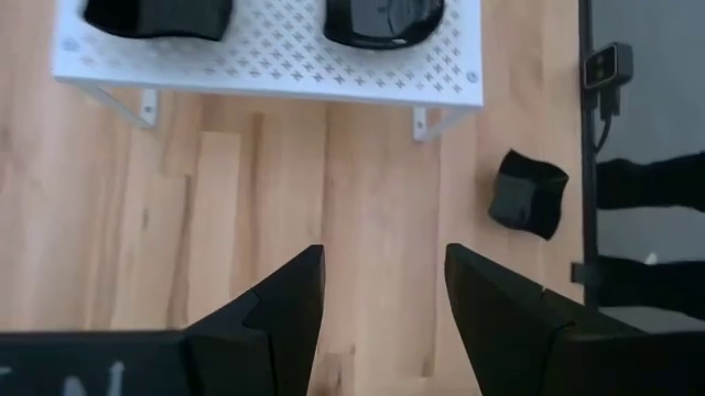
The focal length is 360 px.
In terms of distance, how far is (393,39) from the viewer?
0.26 meters

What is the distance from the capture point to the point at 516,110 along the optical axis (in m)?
0.45

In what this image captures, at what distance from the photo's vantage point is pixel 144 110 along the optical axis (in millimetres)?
375

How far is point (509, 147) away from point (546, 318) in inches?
16.60

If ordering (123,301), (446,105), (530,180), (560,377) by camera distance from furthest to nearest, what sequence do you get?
1. (530,180)
2. (123,301)
3. (446,105)
4. (560,377)

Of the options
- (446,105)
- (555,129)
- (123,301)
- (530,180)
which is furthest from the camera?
(555,129)

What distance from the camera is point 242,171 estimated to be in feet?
1.28

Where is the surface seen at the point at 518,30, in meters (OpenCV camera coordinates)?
(0.212, -0.223, 0.461)

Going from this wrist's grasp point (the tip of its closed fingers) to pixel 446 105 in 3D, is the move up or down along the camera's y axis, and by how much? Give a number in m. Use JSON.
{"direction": "up", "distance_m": 0.098}

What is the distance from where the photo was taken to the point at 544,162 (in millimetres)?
415

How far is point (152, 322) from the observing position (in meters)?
0.36

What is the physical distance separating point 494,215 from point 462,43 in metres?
0.20

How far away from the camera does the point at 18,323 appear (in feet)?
1.12

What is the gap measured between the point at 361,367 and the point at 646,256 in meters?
0.39

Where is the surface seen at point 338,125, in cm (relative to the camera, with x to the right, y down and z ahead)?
(-1.9, -8.7, 41.2)

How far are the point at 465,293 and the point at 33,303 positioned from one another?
0.43 meters

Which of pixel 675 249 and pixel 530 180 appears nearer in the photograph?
pixel 530 180

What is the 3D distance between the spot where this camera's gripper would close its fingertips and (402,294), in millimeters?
312

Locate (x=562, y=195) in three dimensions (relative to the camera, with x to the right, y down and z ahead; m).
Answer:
(0.244, -0.007, 0.417)

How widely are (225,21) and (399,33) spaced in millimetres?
119

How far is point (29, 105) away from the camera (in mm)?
360

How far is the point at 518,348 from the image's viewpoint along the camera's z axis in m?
0.07

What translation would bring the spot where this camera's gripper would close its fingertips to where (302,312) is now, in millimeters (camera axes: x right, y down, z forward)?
(-22, 5, -32)

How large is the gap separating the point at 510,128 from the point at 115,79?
1.357 ft

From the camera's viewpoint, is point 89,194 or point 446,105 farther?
point 89,194

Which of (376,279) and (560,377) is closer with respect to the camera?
(560,377)

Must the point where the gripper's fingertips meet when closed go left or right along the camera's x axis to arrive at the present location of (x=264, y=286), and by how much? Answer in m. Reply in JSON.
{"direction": "left", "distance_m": 0.030}
